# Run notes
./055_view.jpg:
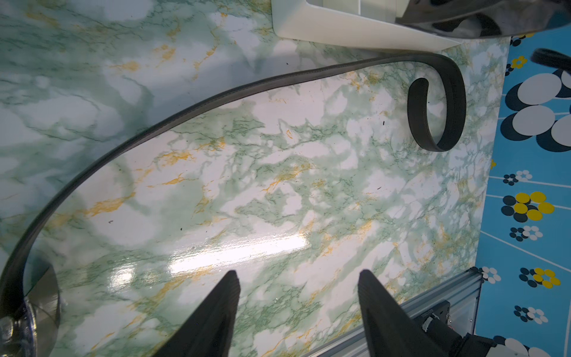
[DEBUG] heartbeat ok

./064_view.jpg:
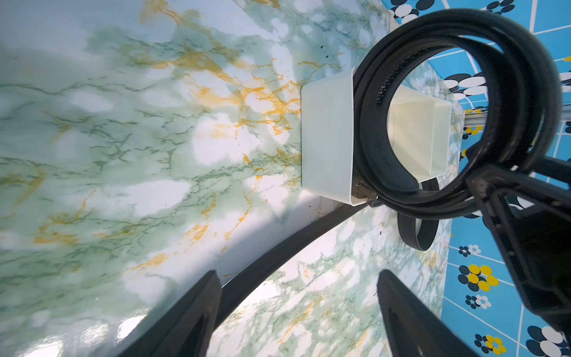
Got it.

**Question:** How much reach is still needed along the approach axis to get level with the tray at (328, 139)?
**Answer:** 12.7 centimeters ahead.

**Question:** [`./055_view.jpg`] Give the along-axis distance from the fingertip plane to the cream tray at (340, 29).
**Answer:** About 20.5 centimeters.

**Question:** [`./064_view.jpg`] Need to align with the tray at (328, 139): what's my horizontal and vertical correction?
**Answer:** Slide 3.3 centimeters right and 2.3 centimeters up.

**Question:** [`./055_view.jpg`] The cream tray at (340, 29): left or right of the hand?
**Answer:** Right, I think.

